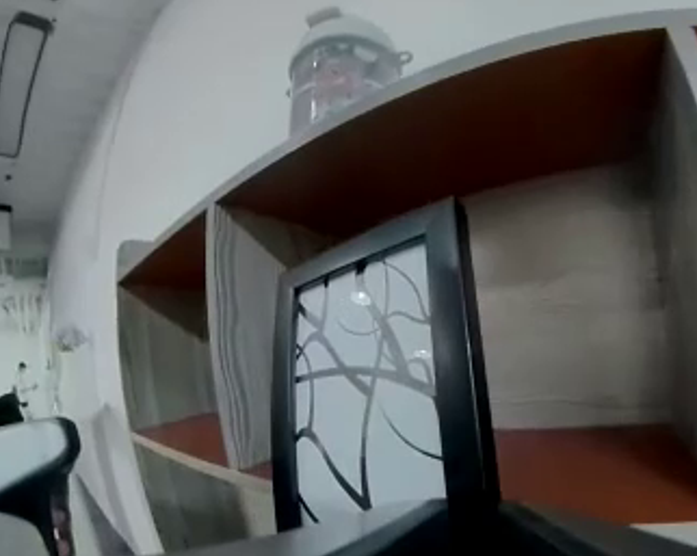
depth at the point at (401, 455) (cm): 10.7
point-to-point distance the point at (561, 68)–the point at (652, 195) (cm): 12.0
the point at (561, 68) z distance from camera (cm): 13.6
